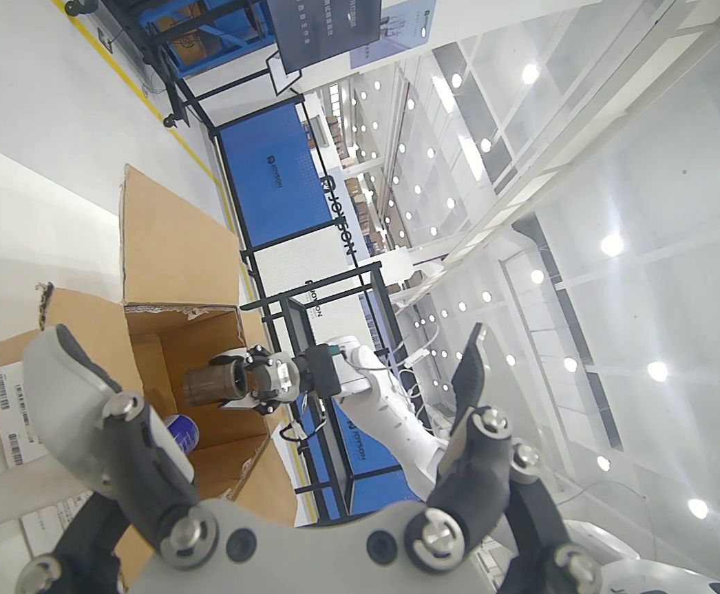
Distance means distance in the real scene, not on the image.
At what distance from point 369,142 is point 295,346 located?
5533 mm

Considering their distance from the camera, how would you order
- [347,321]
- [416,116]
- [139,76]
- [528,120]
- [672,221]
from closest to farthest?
[139,76] → [347,321] → [672,221] → [528,120] → [416,116]

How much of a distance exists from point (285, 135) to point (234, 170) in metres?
0.673

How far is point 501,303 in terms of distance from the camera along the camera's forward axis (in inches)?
225.37

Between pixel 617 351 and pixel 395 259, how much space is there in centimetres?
322.1

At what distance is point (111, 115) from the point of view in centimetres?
169.6

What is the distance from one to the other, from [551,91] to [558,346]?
11.084 feet

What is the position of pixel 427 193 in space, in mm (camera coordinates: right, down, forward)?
(1162, -1815, 6047)

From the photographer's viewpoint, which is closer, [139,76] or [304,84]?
[139,76]

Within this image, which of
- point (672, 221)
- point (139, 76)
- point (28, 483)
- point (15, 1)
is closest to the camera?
point (28, 483)

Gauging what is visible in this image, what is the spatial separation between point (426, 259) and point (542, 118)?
244.1 cm

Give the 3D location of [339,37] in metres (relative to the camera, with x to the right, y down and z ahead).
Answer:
(-0.154, -2.050, 2.623)

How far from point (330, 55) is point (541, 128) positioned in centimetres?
307.2

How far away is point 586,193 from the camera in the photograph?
4.555 metres

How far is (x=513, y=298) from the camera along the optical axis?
217.53 inches

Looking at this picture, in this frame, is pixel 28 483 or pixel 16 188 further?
pixel 16 188

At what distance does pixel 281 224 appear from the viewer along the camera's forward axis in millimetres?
3443

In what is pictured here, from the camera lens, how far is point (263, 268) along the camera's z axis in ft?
11.093

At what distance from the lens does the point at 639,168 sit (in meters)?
4.042

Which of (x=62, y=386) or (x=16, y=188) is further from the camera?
(x=16, y=188)

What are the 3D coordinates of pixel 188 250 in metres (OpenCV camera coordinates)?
(-0.205, -0.057, 0.376)

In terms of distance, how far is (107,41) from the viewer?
6.079 feet

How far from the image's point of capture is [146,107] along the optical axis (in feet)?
7.156
